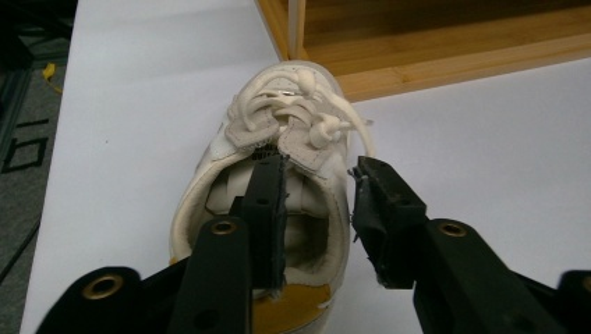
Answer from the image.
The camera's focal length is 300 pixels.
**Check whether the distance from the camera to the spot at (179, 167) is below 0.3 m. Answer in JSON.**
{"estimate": true}

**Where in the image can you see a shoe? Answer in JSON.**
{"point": [279, 131]}

